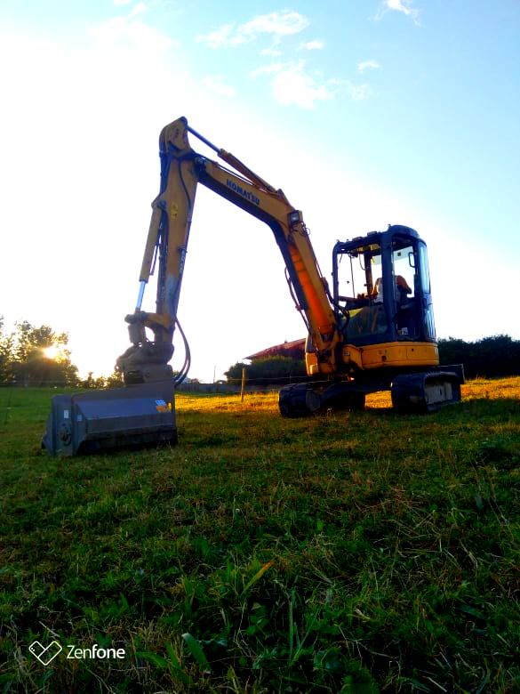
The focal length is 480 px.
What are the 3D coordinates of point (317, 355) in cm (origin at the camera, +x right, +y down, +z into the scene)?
(113, 17, 945)

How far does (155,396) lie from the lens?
6.86 m

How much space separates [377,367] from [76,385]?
100 ft

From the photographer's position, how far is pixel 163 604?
2.12 meters

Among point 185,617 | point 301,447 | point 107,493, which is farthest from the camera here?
point 301,447

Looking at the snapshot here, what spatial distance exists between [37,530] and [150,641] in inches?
71.4

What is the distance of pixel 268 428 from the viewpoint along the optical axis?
762 centimetres

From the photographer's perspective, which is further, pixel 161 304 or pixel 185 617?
pixel 161 304

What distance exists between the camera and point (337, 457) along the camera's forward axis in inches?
186

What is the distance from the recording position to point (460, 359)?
2450 cm

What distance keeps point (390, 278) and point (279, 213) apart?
8.36 feet

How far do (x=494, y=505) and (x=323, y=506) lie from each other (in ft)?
3.36

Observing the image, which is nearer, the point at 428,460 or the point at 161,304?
the point at 428,460

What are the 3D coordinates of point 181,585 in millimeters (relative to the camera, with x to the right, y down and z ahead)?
(-359, 1090, 2205)

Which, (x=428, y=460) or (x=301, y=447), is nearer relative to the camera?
(x=428, y=460)

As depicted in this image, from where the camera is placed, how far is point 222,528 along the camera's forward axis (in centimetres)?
293

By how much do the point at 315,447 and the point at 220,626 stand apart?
3478 mm

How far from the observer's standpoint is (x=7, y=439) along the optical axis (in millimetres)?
9281

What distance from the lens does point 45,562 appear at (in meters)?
2.69

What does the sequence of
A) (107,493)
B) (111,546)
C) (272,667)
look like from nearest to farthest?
(272,667) → (111,546) → (107,493)

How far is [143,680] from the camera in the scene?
5.41 feet

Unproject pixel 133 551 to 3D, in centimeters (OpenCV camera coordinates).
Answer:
(-72, 116, 273)

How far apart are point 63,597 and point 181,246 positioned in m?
6.14
